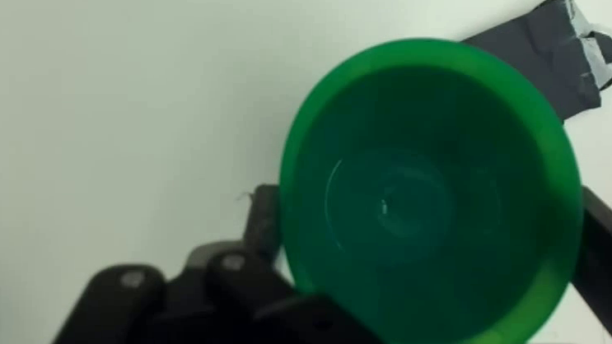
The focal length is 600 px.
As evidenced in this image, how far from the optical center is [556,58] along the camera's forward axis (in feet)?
0.849

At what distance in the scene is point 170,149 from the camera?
260 mm

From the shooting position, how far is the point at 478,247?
17.3 centimetres

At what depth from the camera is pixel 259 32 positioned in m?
0.256

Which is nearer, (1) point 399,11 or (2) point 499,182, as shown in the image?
(2) point 499,182

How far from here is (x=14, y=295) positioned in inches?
10.37

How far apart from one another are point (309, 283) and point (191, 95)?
0.127m

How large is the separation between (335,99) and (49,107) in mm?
150

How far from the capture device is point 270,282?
0.371 feet

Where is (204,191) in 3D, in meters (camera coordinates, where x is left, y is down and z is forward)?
(0.044, 0.008, 0.263)

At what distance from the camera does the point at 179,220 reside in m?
0.264

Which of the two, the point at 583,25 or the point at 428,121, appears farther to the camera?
the point at 583,25

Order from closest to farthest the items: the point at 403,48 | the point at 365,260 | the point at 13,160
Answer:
1. the point at 403,48
2. the point at 365,260
3. the point at 13,160

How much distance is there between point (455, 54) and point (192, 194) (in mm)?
144

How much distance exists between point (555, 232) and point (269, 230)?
0.072 m

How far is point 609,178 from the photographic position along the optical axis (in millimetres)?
274

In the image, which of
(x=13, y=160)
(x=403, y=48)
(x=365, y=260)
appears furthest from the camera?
(x=13, y=160)

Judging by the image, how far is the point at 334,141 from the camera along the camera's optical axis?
0.558 ft

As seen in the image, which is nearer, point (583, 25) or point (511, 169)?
point (511, 169)

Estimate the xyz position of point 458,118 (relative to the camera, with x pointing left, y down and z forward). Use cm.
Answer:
(-4.2, -1.5, 16.8)

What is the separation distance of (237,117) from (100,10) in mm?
73

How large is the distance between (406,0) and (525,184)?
4.93 inches

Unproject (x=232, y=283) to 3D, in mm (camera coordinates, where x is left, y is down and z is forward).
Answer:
(14, 21, 113)
